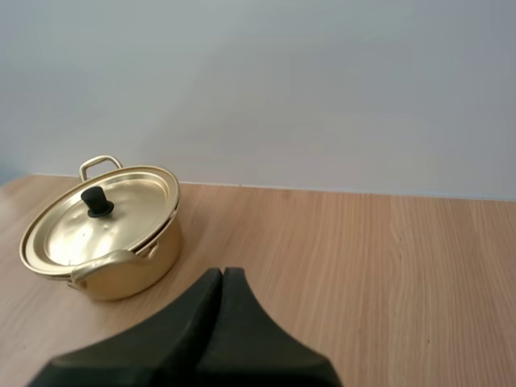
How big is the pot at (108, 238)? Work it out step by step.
Actual size ≈ 16.1 cm
Opposite edges: (81, 291), (136, 166)
Size in pixels = sqrt((136 - 81)^2 + (291 - 166)^2) = 137 px
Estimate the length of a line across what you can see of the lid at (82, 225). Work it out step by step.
Actual size ≈ 16.9 cm
Opposite edges: (20, 249), (178, 190)
Size in pixels = sqrt((178 - 20)^2 + (249 - 190)^2) = 169 px
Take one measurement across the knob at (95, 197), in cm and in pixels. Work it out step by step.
Actual size ≈ 3.2 cm
Opposite edges: (91, 187), (103, 215)
Size in pixels = sqrt((103 - 91)^2 + (215 - 187)^2) = 30 px
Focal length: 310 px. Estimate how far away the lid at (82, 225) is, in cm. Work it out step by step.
Depth = focal length * actual size / size in pixels = 310 * 16.9 / 169 = 31.0 cm
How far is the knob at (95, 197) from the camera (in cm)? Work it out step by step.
Depth = focal length * actual size / size in pixels = 310 * 3.2 / 30 = 33.1 cm
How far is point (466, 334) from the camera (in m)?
0.25
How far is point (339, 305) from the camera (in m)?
0.29
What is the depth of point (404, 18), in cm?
26.5
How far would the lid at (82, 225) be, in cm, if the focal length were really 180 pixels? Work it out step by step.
Depth = focal length * actual size / size in pixels = 180 * 16.9 / 169 = 18.0 cm
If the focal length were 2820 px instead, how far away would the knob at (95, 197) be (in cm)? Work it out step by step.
Depth = focal length * actual size / size in pixels = 2820 * 3.2 / 30 = 300.8 cm
